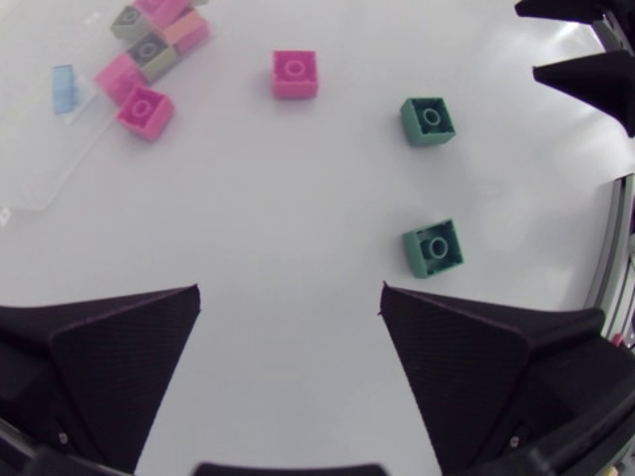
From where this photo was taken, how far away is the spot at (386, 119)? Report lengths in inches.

Approximately 8.2 in

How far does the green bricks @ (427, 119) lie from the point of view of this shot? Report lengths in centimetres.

Approximately 20.2 cm

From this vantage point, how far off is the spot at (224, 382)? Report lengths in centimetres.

Approximately 17.8 cm

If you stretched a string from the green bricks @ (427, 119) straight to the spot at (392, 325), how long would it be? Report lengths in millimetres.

Approximately 165 mm

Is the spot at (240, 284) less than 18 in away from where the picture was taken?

Yes

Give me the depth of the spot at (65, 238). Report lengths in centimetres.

Approximately 17.2 cm

